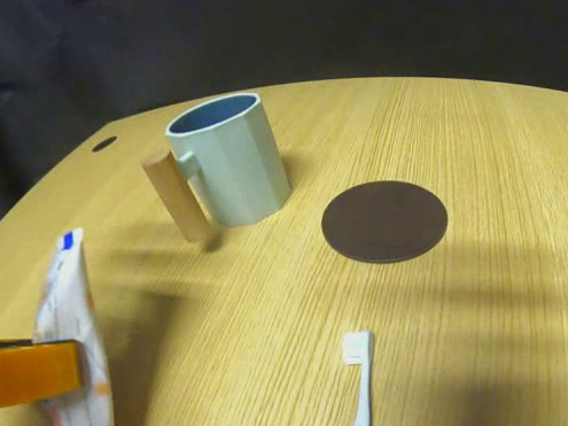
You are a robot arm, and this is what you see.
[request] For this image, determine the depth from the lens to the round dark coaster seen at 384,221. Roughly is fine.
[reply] 10 in.
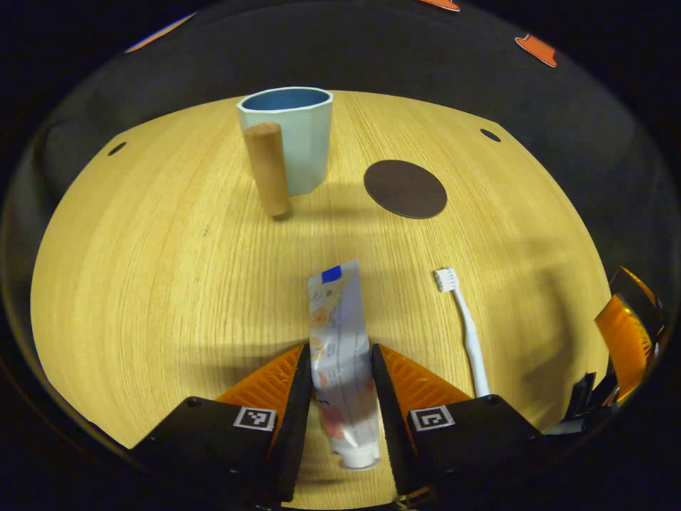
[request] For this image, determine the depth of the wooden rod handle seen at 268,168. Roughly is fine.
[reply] 6 in.
